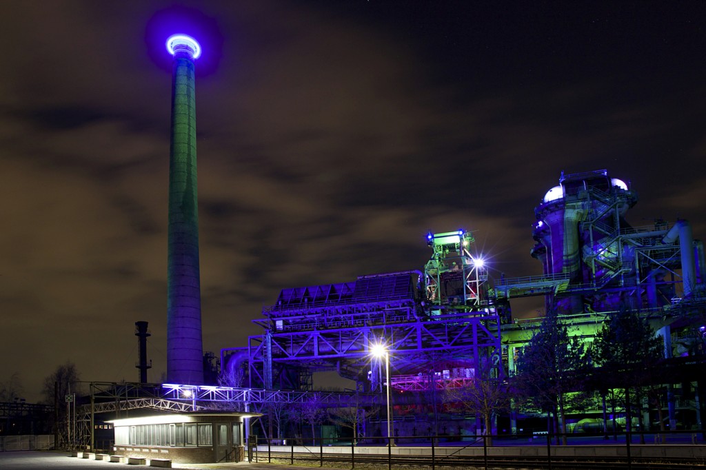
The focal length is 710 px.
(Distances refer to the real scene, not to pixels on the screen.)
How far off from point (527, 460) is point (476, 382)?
3364 cm

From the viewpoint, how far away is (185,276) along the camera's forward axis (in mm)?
77000

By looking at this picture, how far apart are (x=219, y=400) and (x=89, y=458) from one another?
2130cm

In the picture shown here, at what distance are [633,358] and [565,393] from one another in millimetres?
6910

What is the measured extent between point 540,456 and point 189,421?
58.1 ft

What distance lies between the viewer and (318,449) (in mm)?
47688

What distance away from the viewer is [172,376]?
247ft

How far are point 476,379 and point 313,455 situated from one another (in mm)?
29996

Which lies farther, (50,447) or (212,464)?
(50,447)

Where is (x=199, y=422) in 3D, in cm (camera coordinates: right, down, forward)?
(-800, 980, 3712)

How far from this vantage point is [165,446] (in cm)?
3872

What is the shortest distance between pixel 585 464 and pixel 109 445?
38.9 metres

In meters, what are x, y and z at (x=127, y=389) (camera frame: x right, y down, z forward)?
(-17.33, 11.83, 54.62)

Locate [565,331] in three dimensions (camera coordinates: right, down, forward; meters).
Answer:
(19.40, 8.87, 65.12)

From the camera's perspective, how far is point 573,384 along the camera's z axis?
60.8 metres

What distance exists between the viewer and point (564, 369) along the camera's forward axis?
6162 centimetres

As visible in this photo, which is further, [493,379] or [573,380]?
[493,379]

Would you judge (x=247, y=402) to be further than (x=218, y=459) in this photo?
Yes

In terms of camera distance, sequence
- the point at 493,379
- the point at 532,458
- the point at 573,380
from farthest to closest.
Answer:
the point at 493,379
the point at 573,380
the point at 532,458

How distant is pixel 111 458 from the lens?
41250mm

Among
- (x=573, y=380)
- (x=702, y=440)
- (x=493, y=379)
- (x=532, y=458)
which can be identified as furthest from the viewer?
(x=493, y=379)

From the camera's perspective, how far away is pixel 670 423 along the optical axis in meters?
62.6

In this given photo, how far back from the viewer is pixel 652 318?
77.6 metres
